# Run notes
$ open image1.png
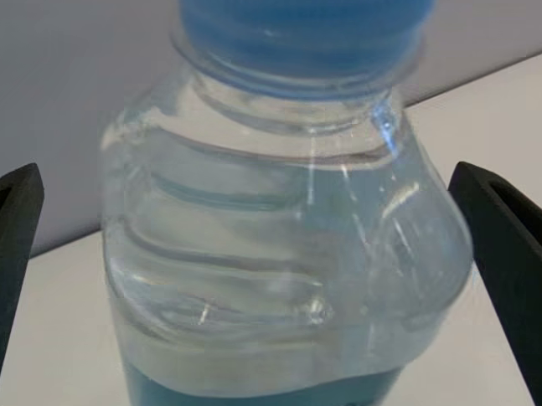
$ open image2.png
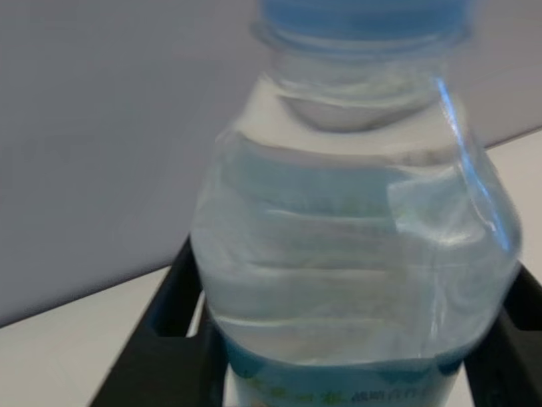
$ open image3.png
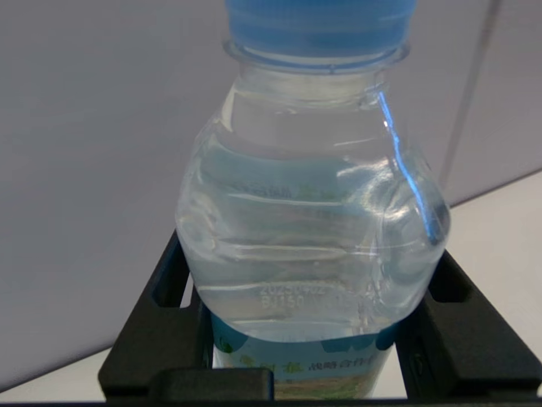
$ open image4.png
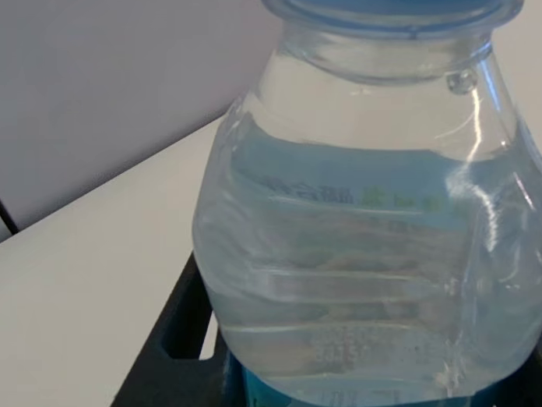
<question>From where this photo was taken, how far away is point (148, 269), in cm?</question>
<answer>23.6</answer>
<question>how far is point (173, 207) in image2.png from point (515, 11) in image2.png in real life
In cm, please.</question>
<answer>23.1</answer>
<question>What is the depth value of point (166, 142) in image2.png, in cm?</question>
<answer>19.4</answer>
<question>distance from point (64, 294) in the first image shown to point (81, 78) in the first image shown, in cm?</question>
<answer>9.1</answer>
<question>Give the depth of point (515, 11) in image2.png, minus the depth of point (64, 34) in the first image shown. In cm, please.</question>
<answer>7.1</answer>
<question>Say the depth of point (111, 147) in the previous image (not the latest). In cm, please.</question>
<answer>19.5</answer>
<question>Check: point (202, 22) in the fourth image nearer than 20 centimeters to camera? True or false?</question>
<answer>False.</answer>
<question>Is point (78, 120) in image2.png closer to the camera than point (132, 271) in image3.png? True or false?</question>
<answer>True.</answer>
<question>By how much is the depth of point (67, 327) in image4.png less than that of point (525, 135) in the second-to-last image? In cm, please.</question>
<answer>14.6</answer>
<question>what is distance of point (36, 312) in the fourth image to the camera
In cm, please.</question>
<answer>22.3</answer>
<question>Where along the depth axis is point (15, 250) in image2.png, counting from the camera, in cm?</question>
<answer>19.0</answer>
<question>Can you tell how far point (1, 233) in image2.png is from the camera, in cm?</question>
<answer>18.3</answer>
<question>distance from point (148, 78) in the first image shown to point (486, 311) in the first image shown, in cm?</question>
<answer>17.0</answer>
